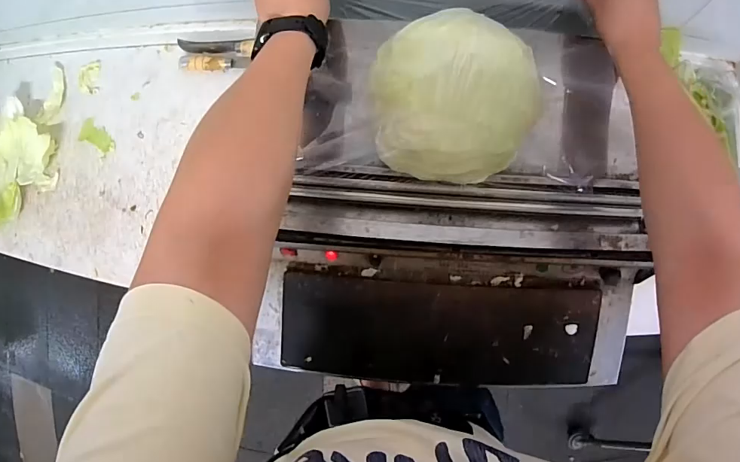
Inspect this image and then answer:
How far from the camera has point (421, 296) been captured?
0.543 m

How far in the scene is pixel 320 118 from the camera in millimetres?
513

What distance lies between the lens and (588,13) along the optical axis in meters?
0.429

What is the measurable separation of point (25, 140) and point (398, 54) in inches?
31.40

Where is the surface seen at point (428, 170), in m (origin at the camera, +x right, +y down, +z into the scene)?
(0.055, -0.057, 0.433)

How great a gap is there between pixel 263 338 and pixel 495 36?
0.450 meters

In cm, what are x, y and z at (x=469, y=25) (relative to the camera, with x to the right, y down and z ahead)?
(9.2, -18.5, 38.5)

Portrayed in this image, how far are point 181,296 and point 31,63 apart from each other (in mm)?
899

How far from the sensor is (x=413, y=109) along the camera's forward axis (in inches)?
15.93

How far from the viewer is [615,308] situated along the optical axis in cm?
53.3

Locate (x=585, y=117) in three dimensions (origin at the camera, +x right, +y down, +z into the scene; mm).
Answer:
(244, -122, 472)

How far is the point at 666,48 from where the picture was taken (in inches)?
20.21

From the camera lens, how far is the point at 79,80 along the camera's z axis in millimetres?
732

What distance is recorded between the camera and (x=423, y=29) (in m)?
0.393

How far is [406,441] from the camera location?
36.4cm

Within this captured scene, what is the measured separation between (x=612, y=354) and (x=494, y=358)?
16.5 cm
